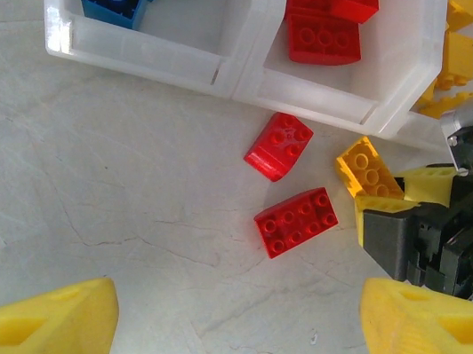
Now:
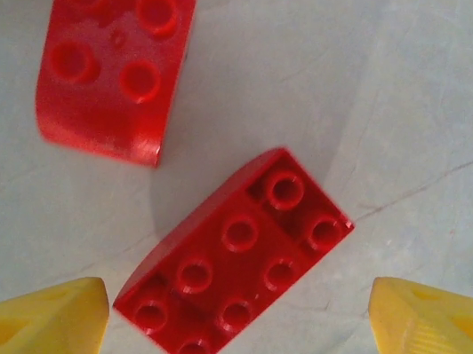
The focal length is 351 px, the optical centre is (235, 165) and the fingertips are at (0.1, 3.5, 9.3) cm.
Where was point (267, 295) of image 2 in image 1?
[307, 234]
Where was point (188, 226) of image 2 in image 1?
[288, 201]
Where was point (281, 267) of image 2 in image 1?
[314, 225]
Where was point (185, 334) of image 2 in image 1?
[277, 238]
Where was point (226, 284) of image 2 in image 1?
[296, 224]
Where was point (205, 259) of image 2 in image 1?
[293, 212]
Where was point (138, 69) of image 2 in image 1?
[294, 147]
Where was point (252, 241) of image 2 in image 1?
[308, 212]
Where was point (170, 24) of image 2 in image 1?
[306, 138]
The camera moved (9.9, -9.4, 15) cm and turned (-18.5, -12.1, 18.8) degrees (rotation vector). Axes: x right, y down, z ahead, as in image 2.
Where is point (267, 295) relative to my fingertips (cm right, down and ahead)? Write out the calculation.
In image 1: (307, 234)
Lens distortion: small
Corrected for the turn = (307, 234) rotated by (18.5, 12.1, -18.8) degrees = (389, 80)
Parallax in y = 80 - 295 = -215 px
Pixels from centre = 80 - 165 = -85 px
Depth = (focal length · move down - pixels from centre · move ahead) / parallax = (351 · (-9.4) - (-85) · 15) / (-215) = (-3299.4 - (-1275)) / (-215) = -2024.4 / (-215) = 9.4 cm
Right of the camera = (x - centre x) · depth / focal length = (267 - 235) · 9.4 / 351 = 0.9 cm
Down from the camera = (y - centre y) · depth / focal length = (295 - 165) · 9.4 / 351 = 3.5 cm
Offset = (right, down, depth) - fingertips = (0.9, 3.5, 9.4) - (0.1, 3.5, 9.3) = (0.8, 0.0, 0.1) cm
Between the fingers? yes
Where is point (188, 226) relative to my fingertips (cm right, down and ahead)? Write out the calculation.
In image 1: (288, 201)
Lens distortion: small
Corrected for the turn = (288, 201) rotated by (18.5, 12.1, -18.8) degrees = (360, 53)
Parallax in y = 53 - 226 = -173 px
Pixels from centre = 53 - 165 = -112 px
Depth = (focal length · move down - pixels from centre · move ahead) / parallax = (351 · (-9.4) - (-112) · 15) / (-173) = (-3299.4 - (-1680)) / (-173) = -1619.4 / (-173) = 9.4 cm
Right of the camera = (x - centre x) · depth / focal length = (188 - 235) · 9.4 / 351 = -1.3 cm
Down from the camera = (y - centre y) · depth / focal length = (226 - 165) · 9.4 / 351 = 1.6 cm
Offset = (right, down, depth) - fingertips = (-1.3, 1.6, 9.4) - (0.1, 3.5, 9.3) = (-1.4, -1.9, 0.1) cm
Between the fingers? maybe
